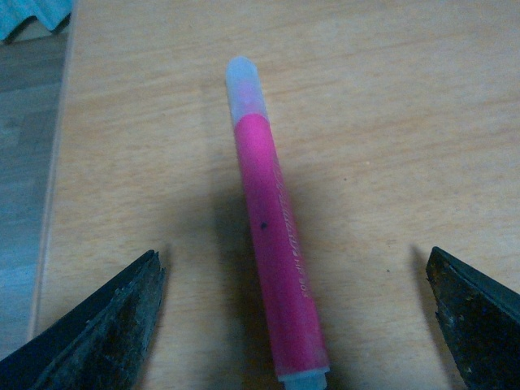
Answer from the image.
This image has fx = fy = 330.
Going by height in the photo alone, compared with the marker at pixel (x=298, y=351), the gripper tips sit higher.
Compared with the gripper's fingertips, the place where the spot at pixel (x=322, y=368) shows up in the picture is lower.
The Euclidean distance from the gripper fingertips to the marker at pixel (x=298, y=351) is 2.7 cm.
